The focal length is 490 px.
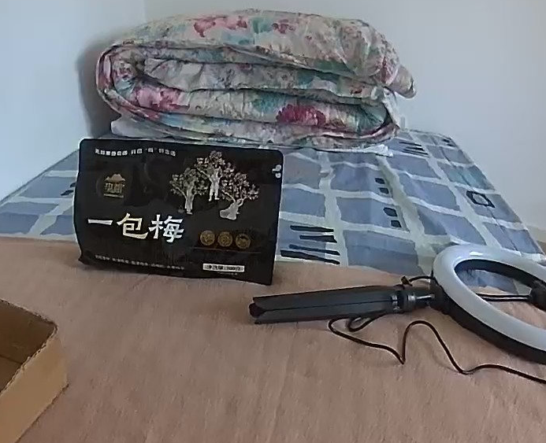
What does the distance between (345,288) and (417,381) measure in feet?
0.518

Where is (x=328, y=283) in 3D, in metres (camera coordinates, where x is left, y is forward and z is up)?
(-0.066, 0.569, -0.071)

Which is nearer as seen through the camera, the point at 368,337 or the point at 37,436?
the point at 37,436

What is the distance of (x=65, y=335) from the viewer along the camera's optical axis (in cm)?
44.0

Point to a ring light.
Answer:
[514,304]

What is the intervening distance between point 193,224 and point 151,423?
0.250 metres

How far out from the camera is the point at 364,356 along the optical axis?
0.459 meters

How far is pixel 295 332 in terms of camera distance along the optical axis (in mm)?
483

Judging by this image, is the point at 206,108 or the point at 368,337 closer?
the point at 368,337

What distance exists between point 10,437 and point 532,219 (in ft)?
5.983

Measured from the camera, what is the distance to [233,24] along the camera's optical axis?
107.6cm

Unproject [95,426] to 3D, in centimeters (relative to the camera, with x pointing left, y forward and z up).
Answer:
(13.8, 33.9, -16.1)

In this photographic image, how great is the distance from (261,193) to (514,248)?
518mm

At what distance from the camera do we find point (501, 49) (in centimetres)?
145.5

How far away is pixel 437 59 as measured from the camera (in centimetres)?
150.3

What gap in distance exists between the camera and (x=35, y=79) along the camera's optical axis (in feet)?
3.005

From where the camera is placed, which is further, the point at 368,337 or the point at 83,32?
the point at 83,32

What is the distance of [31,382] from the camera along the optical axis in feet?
1.040
